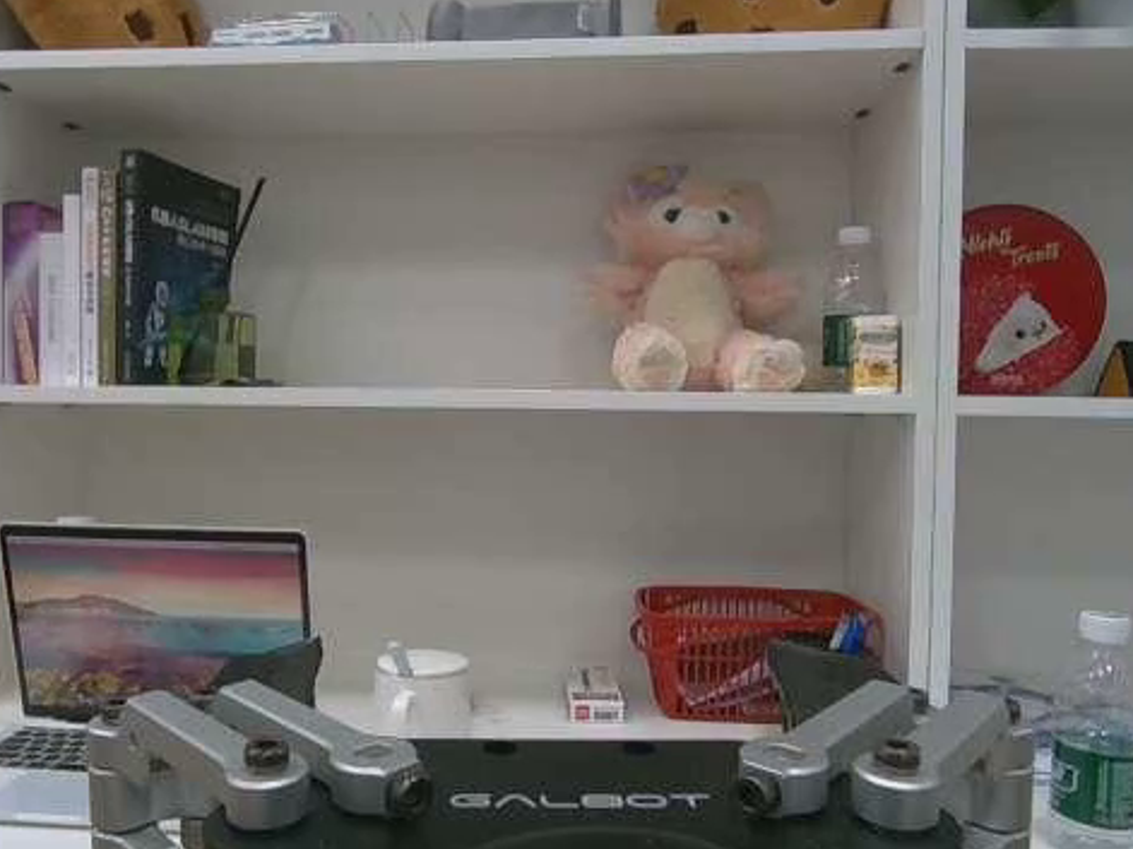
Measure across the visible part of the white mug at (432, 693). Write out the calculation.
Actual span ≈ 8.3 cm
Edge pixels: (376, 693), (470, 693)
Apparent span = 470 - 376 = 94 px
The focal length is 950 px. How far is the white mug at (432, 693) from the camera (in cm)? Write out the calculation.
Distance from the camera = focal length · actual span / apparent span = 950 · 8.3 / 94 = 83.9 cm
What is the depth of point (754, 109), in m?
1.05
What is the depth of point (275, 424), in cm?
119.5
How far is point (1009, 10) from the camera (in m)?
1.02
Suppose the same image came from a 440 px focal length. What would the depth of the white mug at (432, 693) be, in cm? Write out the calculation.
Distance from the camera = focal length · actual span / apparent span = 440 · 8.3 / 94 = 38.9 cm
